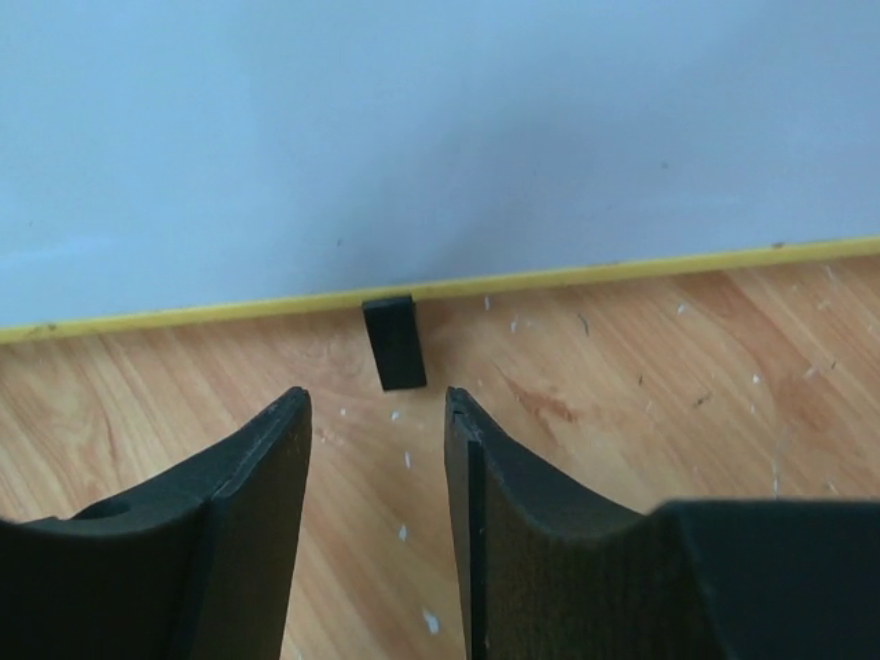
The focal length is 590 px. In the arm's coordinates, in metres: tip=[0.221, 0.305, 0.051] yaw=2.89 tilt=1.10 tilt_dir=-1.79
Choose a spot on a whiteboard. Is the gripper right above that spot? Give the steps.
Whiteboard: at (103, 157)
Going straight down, the gripper lands at: (389, 415)
Gap right in the picture ≈ -0.060 m
Gap up in the picture ≈ 0.054 m
Picture right, in the arm's axes = (cos(yaw), sin(yaw)) = (cos(2.89), sin(2.89)) = (-0.969, 0.249)
Picture up, in the arm's axes = (-sin(yaw), cos(yaw)) = (-0.249, -0.969)
Move = gap right · picture right + gap up · picture up = -0.060 · (-0.969, 0.249) + 0.054 · (-0.249, -0.969) = (0.045, -0.067) m
Target = tip + move = (0.221, 0.305) + (0.045, -0.067) = (0.266, 0.238) m
Length of the move = √(0.045² + (-0.067)²) = 0.081 m
Lined up (within 0.02 m)? 0.081 ≥ 0.02, so no
